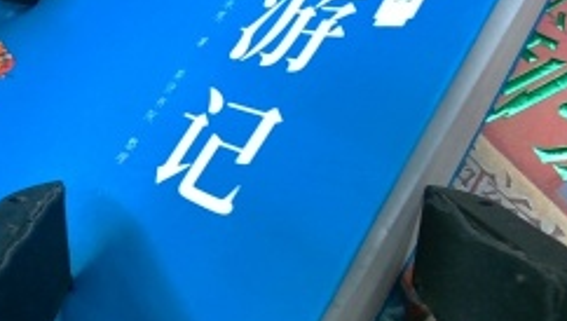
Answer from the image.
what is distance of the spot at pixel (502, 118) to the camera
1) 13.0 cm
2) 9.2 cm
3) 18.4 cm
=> 1) 13.0 cm
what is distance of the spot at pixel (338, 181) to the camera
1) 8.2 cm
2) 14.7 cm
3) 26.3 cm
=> 1) 8.2 cm
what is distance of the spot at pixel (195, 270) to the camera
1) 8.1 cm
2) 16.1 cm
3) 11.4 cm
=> 1) 8.1 cm
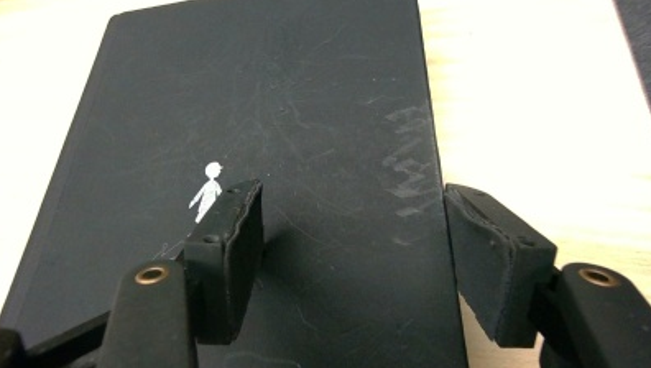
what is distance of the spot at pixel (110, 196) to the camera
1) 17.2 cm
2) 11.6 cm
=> 2) 11.6 cm
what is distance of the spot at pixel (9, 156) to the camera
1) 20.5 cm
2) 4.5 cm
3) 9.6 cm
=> 1) 20.5 cm
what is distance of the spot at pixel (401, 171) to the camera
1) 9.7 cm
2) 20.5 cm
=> 1) 9.7 cm
